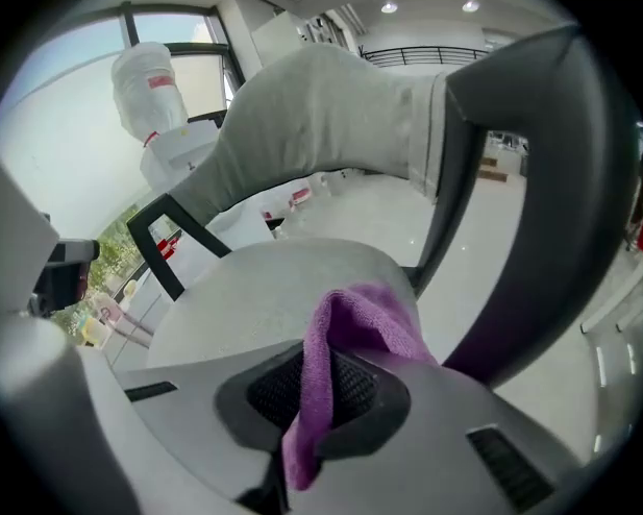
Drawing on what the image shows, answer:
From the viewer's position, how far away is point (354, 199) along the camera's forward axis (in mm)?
1405

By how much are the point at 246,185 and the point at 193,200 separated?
5.13 inches

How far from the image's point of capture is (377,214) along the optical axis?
3.730 ft

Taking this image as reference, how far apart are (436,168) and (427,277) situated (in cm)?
14.6

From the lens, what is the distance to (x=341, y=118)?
0.203m

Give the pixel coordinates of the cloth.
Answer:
(350, 336)

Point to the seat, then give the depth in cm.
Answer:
(272, 290), 22.2 cm

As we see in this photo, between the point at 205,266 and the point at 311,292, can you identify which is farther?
the point at 205,266

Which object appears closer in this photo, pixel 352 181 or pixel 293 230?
pixel 293 230

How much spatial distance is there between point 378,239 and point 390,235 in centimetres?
8.2

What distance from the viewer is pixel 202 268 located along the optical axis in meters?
0.547

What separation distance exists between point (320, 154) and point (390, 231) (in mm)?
809

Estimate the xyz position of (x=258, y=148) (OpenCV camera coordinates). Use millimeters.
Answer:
(-138, -243, 299)

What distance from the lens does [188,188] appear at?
0.277 m

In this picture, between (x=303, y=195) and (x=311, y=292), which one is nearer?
(x=311, y=292)

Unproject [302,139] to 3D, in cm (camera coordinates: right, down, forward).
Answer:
(-3.7, -23.7, 27.4)

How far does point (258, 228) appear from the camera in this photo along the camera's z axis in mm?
804

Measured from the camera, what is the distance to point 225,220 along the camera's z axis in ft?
1.960

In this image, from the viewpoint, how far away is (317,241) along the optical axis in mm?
292
